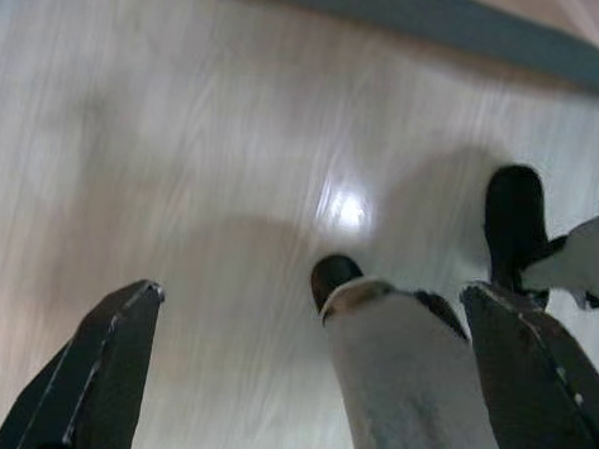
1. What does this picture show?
It looks down past two dark gripper fingers at a pale, shiny wood-look floor, with someone's dark shoes and light trouser legs at the lower right.
2. From this vantage point, how far off is the pale wood floor near column 119, row 168? Give it in mm. Roughly is fine. Answer in JSON.
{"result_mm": 617}
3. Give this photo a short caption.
Looking down at feet on a glossy floor
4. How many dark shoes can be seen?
Two shoes
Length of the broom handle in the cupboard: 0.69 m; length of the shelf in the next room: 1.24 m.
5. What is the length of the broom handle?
The broom handle is 0.69 m long.
